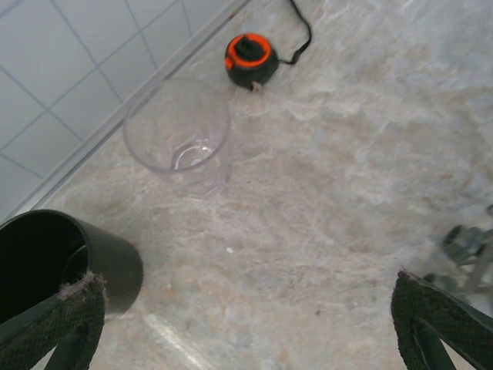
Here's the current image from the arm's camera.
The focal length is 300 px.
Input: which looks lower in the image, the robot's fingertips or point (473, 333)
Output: point (473, 333)
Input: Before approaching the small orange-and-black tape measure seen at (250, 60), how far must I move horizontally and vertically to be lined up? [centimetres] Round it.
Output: right: 0, up: 4
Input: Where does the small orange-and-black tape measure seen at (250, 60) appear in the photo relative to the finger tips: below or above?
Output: above
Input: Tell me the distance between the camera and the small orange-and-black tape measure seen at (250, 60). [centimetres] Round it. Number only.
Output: 32
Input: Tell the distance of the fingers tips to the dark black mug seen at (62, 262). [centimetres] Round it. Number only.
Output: 25
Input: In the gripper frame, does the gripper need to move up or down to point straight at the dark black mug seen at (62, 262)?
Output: down
